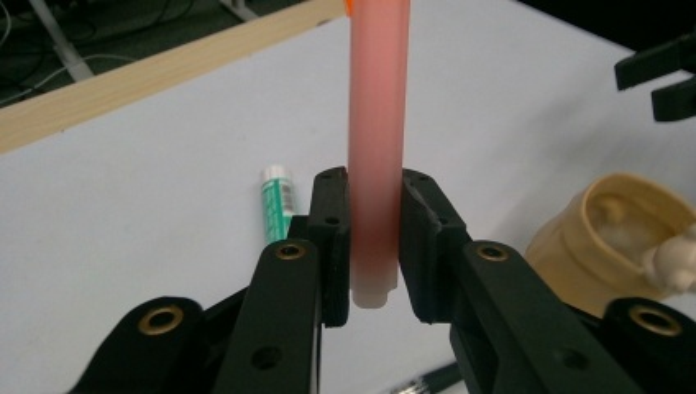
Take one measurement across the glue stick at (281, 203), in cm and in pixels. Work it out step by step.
True size ≈ 2.3 cm
Endpoints: (262, 205), (293, 202)
Apparent size = sqrt((293 - 262)^2 + (205 - 202)^2) = 31 px
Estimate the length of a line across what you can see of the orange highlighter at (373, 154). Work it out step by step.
True size ≈ 1.3 cm
Endpoints: (348, 154), (401, 154)
Apparent size = 401 - 348 = 53 px
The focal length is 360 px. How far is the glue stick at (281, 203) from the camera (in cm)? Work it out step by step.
Distance from the camera = focal length * true size / apparent size = 360 * 2.3 / 31 = 26.7 cm
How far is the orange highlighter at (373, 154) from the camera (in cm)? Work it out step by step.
Distance from the camera = focal length * true size / apparent size = 360 * 1.3 / 53 = 8.8 cm
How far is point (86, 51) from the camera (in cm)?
134.9
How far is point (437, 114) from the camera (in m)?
0.365
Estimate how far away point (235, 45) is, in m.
0.446
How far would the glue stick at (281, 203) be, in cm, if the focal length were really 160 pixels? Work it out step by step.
Distance from the camera = focal length * true size / apparent size = 160 * 2.3 / 31 = 11.9 cm
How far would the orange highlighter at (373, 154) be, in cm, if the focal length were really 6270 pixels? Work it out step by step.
Distance from the camera = focal length * true size / apparent size = 6270 * 1.3 / 53 = 153.8 cm
